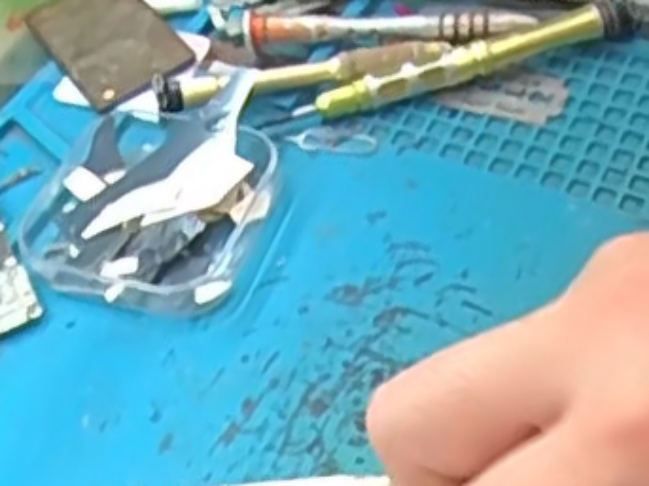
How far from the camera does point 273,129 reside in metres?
0.352

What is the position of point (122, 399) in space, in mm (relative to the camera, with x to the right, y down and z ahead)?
(-52, 41, 303)

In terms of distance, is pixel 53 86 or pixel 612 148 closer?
pixel 612 148

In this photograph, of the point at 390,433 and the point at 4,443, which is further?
the point at 4,443

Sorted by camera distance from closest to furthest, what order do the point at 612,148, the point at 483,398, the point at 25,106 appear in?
the point at 483,398
the point at 612,148
the point at 25,106

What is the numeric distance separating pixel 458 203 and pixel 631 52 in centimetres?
8.0

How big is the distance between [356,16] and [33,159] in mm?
116

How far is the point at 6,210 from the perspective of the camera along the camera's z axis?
347 mm

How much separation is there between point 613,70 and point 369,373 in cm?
13.0

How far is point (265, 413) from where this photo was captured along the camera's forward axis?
29.3cm

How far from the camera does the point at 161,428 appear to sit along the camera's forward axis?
295 millimetres

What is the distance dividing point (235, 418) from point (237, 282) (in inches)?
1.69

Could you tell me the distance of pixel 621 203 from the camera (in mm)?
324

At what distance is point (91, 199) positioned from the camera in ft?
1.107

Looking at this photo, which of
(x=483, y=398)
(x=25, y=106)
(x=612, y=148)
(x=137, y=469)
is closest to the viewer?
(x=483, y=398)

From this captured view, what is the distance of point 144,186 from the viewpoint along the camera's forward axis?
0.332m

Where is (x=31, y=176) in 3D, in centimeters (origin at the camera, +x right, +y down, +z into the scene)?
(-8.9, -2.0, 35.6)

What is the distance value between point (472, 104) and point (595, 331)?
0.563 ft

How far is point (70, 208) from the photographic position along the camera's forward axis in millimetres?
339

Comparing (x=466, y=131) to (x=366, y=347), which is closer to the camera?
(x=366, y=347)

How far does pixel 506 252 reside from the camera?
316mm

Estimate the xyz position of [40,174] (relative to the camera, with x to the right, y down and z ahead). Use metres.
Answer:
(-0.086, -0.021, 0.355)

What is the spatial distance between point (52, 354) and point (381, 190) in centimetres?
10.3
